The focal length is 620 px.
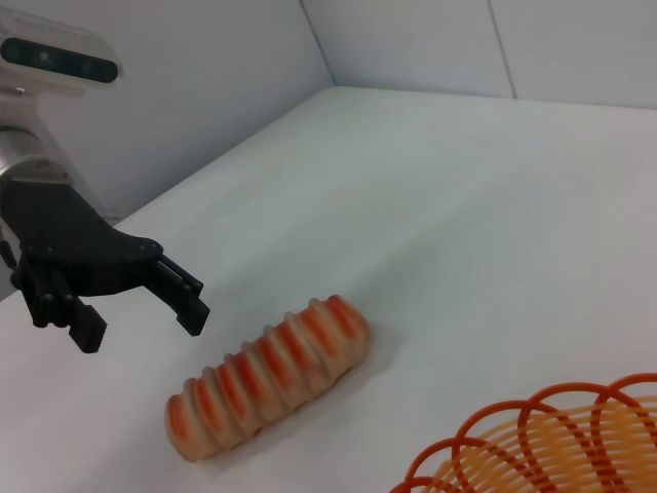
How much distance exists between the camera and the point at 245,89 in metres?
0.92

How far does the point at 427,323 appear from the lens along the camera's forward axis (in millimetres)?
417

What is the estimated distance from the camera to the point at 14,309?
0.77m

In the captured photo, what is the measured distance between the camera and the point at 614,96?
516 mm

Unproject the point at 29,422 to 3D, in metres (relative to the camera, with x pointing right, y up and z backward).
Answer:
(-0.264, -0.151, -0.541)

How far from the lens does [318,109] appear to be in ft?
2.94

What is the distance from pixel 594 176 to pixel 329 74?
0.58 metres

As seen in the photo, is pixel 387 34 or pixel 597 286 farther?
pixel 387 34

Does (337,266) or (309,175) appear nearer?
(337,266)

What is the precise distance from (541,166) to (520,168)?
17 mm

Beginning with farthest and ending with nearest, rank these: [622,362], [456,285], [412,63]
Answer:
1. [412,63]
2. [456,285]
3. [622,362]

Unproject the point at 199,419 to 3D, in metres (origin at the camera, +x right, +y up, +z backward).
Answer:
(-0.084, -0.106, -0.387)

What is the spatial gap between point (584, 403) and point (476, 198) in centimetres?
22.8

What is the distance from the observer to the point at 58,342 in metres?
0.64

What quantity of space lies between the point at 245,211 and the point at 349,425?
375 millimetres

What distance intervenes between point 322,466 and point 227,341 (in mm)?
176

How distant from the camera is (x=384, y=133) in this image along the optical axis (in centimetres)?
70.7

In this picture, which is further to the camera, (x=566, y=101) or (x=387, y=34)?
(x=387, y=34)

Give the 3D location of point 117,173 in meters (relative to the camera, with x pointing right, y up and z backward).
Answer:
(-0.302, 0.104, -0.867)

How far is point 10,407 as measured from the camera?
0.58 metres

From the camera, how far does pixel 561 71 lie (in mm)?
546

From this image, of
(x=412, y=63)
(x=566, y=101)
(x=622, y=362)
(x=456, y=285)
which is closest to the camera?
(x=622, y=362)

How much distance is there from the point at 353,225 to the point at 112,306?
27.8 cm
